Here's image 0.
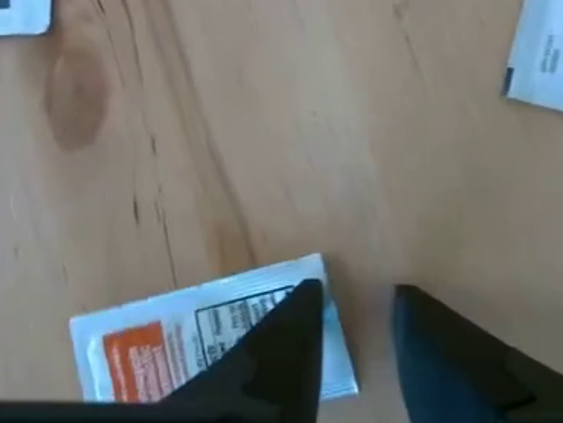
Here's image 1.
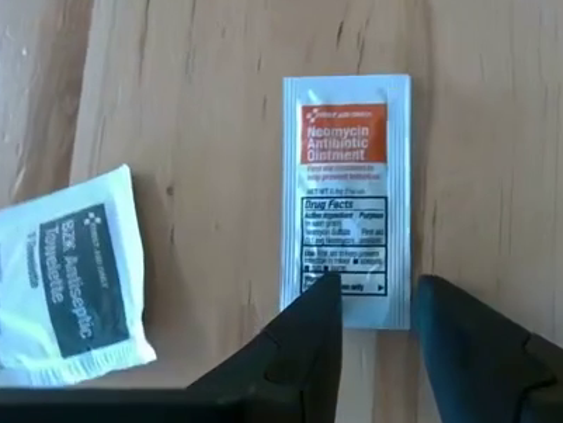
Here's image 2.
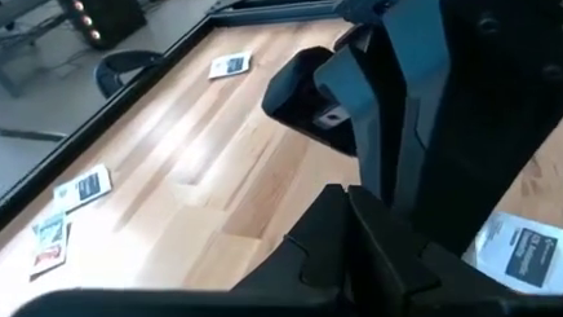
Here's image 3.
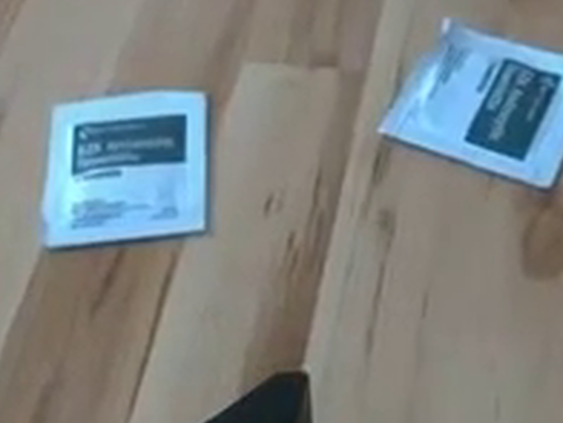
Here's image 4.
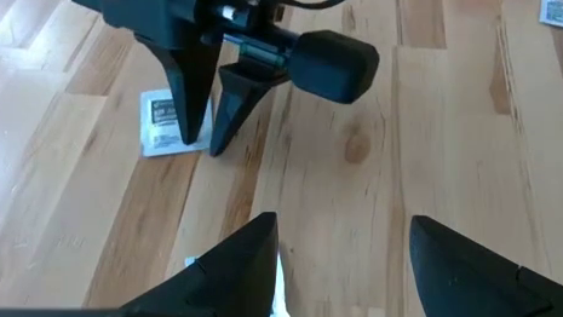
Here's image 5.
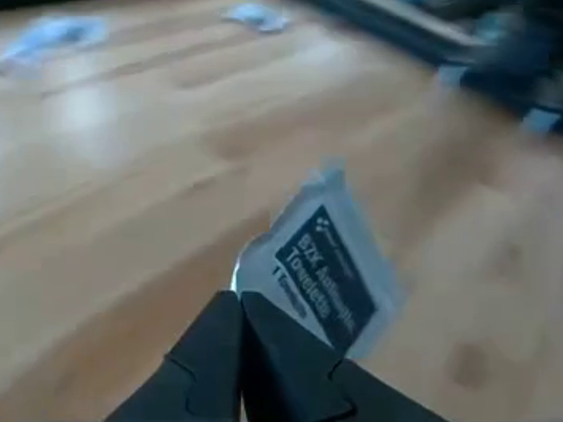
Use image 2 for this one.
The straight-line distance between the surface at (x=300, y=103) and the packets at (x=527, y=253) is one hundred seventy-five millimetres.
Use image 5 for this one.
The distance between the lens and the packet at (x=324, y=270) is one hundred fifty-three millimetres.
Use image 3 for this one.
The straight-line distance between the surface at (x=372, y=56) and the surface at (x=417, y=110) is thirty millimetres.
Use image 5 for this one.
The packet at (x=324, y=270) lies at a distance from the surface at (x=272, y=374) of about seventy-nine millimetres.
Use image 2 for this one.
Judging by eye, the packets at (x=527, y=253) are two hundred forty-nine millimetres from the camera.
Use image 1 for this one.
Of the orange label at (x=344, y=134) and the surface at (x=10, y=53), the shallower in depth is the orange label at (x=344, y=134).
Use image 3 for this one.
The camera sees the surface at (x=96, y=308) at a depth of two hundred eighty-two millimetres.
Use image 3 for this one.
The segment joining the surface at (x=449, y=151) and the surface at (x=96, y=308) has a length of one hundred eighteen millimetres.
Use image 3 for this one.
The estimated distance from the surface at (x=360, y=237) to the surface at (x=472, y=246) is thirty-four millimetres.
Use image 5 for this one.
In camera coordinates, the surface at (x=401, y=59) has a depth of six hundred forty-seven millimetres.
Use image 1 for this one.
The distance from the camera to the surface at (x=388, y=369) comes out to one hundred seven millimetres.
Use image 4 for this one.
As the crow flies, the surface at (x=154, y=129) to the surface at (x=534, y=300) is two hundred seventy-nine millimetres.
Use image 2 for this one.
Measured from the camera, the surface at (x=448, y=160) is one hundred six millimetres away.
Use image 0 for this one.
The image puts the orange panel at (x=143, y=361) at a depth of one hundred twenty millimetres.
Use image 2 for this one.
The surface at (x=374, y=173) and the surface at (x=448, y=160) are twenty-two millimetres apart.
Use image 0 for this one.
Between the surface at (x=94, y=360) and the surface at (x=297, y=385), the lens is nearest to the surface at (x=297, y=385).
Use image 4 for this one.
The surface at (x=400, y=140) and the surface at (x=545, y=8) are one hundred ninety-seven millimetres apart.
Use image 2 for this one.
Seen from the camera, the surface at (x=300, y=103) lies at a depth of one hundred ninety-two millimetres.
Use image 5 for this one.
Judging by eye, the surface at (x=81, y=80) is three hundred ninety-seven millimetres from the camera.
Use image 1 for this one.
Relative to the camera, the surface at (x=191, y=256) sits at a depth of one hundred twenty-nine millimetres.
